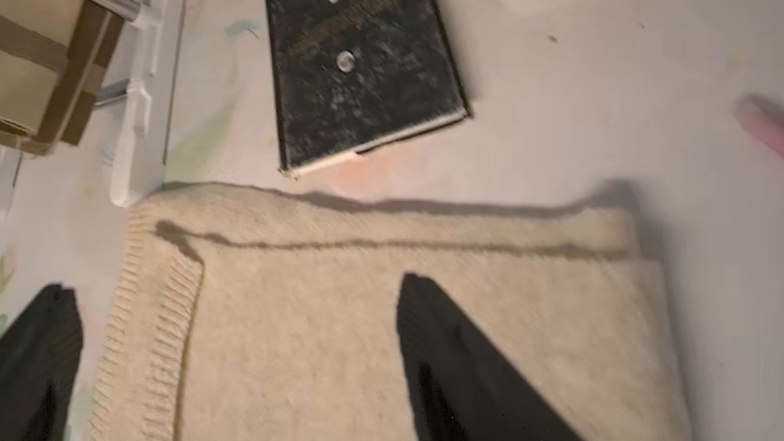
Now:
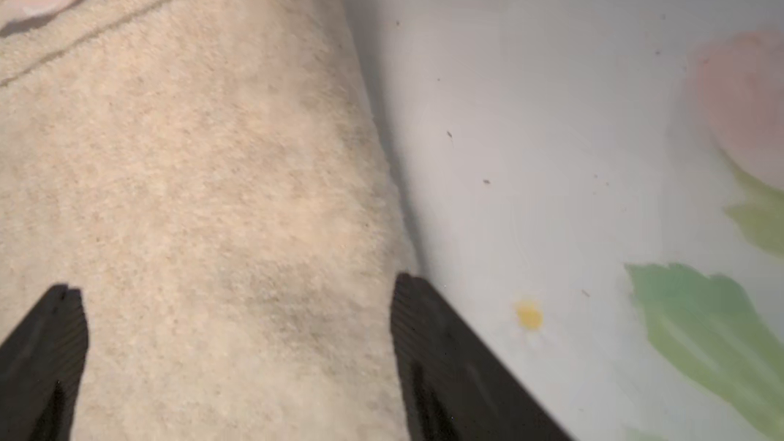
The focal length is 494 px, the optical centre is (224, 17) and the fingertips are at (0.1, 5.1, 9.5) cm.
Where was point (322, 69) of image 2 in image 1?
[650, 382]
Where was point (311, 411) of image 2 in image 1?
out of view
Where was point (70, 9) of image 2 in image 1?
[384, 210]
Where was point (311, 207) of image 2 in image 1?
out of view
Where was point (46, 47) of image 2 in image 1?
[358, 233]
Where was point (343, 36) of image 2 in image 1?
[669, 359]
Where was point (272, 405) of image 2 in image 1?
out of view
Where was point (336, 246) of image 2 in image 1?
out of view
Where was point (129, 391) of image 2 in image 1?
out of view
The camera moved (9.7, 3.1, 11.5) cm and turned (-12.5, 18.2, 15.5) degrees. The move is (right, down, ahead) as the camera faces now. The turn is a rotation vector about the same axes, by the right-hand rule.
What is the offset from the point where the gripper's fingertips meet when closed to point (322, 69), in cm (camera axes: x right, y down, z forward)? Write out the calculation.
In image 1: (650, 382)
Lens distortion: small
Corrected for the turn = (650, 382) rotated by (12.5, -18.2, -15.5) degrees = (451, 117)
Parallax in x = 451 - 322 = 129 px
Pixels from centre = 451 - 224 = 227 px
Depth = (focal length * move right - pixels from centre * move ahead) / parallax = (494 * 9.7 - 227 * 11.5) / 129 = (4791.8 - 2610.5) / 129 = 2181.3 / 129 = 16.9 cm
Right of the camera ~ 3.4 cm
Down from the camera ~ 1.6 cm
From the fingertips = (right, down, depth) - fingertips = (3.4, 1.6, 16.9) - (0.1, 5.1, 9.5) = (3.3, -3.5, 7.4) cm
Between the fingers? no
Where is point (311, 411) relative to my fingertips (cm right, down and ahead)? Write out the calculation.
In image 1: out of view, so can't triangulate
Depth by eye ~ 17.2 cm
Right of the camera ~ 3.0 cm
Down from the camera ~ 12.8 cm
From the fingertips = (right, down, depth) - fingertips = (3.0, 12.8, 17.2) - (0.1, 5.1, 9.5) = (2.9, 7.7, 7.7) cm
Between the fingers? no
